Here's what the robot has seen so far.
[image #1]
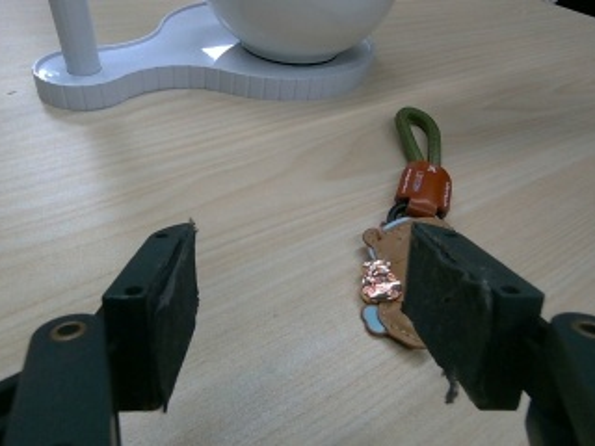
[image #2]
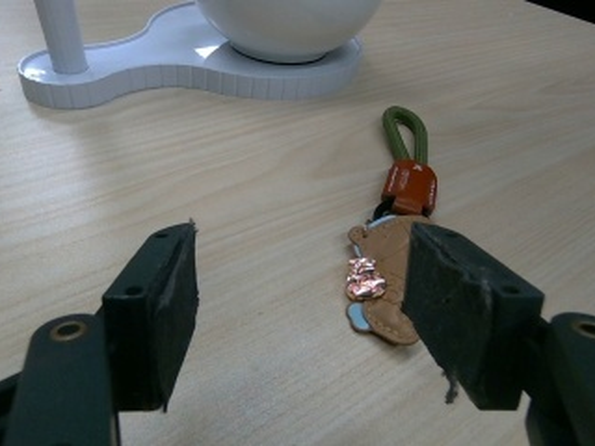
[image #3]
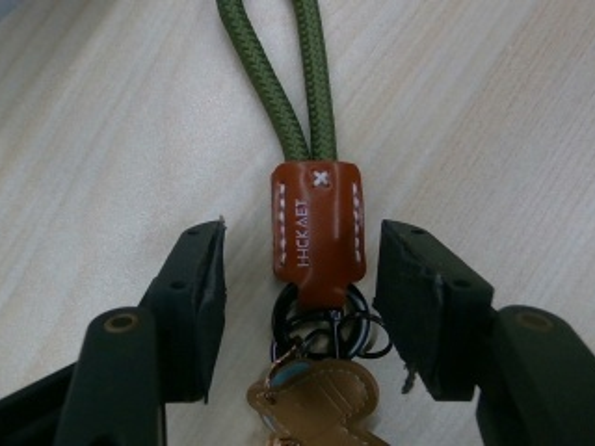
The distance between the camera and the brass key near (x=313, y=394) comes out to 0.10 meters.
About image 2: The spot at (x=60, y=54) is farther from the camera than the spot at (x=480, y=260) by 0.14 meters.
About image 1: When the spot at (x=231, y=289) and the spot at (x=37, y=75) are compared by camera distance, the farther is the spot at (x=37, y=75).
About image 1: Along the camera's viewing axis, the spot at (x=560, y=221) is 0.21 meters out.
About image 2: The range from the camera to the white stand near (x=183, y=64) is 0.25 meters.
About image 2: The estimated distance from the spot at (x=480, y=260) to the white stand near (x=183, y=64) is 0.23 meters.
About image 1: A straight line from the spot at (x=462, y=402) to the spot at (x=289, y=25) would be 0.22 meters long.
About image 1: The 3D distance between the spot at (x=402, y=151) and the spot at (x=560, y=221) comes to 0.09 meters.
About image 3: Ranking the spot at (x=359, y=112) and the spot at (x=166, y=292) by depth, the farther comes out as the spot at (x=359, y=112).
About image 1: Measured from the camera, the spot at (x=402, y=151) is 0.24 meters away.
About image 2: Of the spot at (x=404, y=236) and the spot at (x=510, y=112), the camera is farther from the spot at (x=510, y=112).
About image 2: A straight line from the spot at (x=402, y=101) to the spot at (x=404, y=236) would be 0.16 meters long.
